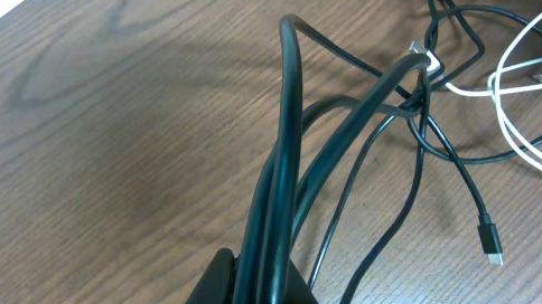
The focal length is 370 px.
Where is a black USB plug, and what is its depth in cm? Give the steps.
Location: (487, 228)
Edges: (483, 215), (496, 264)
Size in the image = sqrt((496 - 483)^2 + (264 - 215)^2) = 51 px
True size: about 3.5 cm
Distance from the camera = focal length * true size / size in the image = 370 * 3.5 / 51 = 25.4 cm
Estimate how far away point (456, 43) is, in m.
0.322
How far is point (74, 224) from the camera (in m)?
0.298
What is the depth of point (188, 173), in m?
0.304
